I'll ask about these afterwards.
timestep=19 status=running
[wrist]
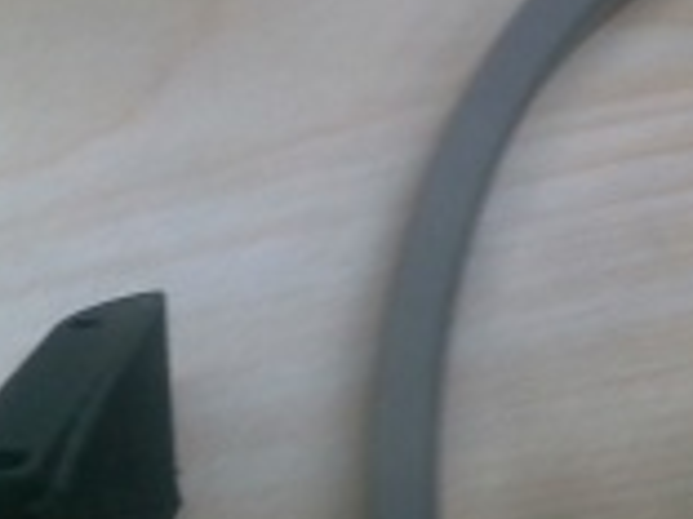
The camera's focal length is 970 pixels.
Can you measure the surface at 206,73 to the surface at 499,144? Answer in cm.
4.1
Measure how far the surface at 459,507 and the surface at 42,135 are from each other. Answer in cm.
7.2
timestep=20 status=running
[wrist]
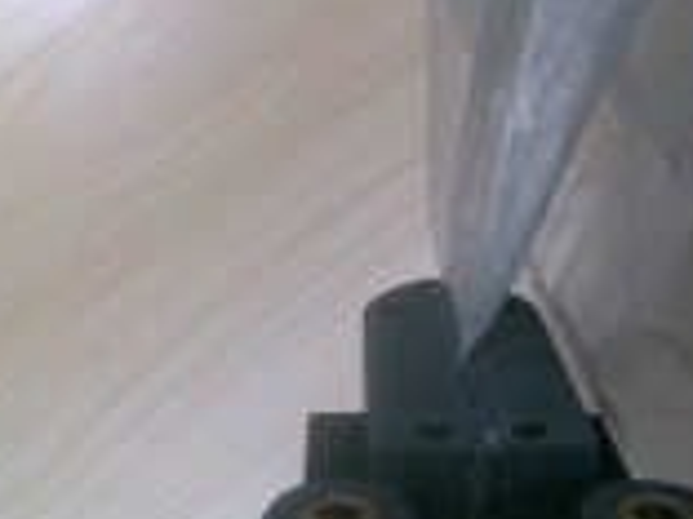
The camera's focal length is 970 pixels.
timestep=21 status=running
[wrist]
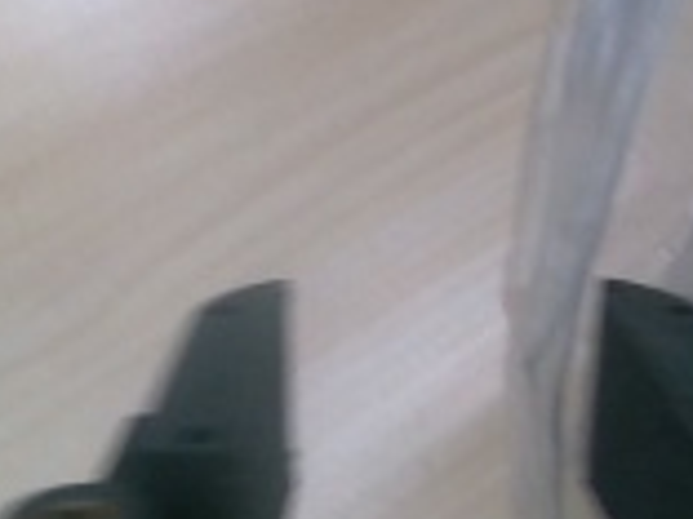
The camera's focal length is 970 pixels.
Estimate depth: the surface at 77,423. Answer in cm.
24.0
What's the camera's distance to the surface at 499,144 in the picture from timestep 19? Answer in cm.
12.5
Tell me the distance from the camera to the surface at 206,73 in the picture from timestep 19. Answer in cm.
13.2
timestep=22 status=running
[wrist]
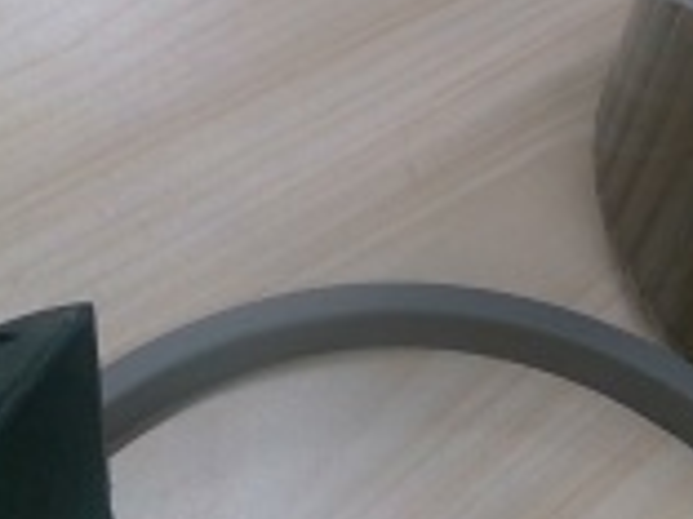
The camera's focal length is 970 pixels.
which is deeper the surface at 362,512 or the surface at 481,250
surface at 481,250
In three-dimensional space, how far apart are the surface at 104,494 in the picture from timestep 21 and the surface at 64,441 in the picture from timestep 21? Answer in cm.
17.4
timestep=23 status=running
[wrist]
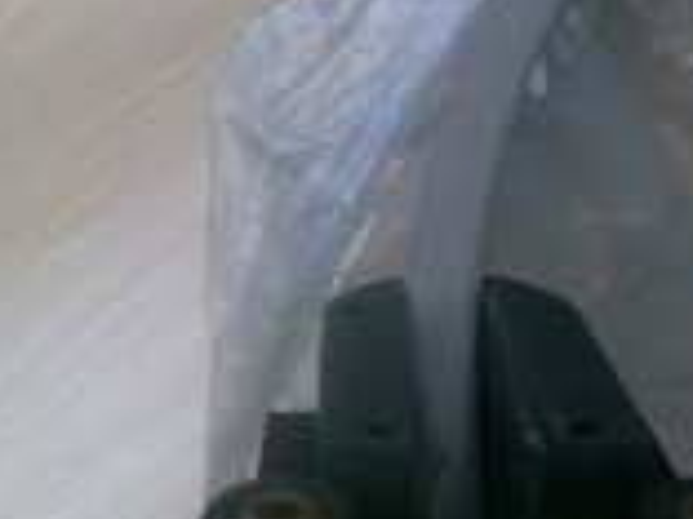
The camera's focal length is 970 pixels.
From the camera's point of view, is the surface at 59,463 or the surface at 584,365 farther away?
surface at 59,463
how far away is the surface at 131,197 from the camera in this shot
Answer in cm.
38.8
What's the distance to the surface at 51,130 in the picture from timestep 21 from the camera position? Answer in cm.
28.3
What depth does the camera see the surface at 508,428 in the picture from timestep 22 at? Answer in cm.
21.1
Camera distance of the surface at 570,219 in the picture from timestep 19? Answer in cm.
13.4
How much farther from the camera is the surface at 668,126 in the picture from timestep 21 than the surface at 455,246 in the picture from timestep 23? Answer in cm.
18.1
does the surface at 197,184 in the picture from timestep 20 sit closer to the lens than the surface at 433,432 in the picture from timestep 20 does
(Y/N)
N.
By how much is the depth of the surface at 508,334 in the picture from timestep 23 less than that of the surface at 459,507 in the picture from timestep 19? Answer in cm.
2.4
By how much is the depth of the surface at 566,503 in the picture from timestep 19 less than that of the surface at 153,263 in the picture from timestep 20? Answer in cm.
21.3
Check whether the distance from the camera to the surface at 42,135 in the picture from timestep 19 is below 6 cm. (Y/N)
N.
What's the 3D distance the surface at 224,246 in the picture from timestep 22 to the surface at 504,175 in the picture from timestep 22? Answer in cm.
7.4
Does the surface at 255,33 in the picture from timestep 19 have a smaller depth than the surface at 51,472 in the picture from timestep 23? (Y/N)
Y.
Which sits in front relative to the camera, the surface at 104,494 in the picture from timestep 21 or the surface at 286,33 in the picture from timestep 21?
surface at 104,494 in the picture from timestep 21
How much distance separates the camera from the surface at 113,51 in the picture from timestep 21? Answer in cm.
30.0
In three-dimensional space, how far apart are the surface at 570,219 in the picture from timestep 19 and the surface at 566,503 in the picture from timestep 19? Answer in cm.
3.9
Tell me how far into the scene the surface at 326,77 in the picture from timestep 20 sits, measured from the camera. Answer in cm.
37.7
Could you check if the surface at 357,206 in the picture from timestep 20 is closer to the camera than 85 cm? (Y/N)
Y.
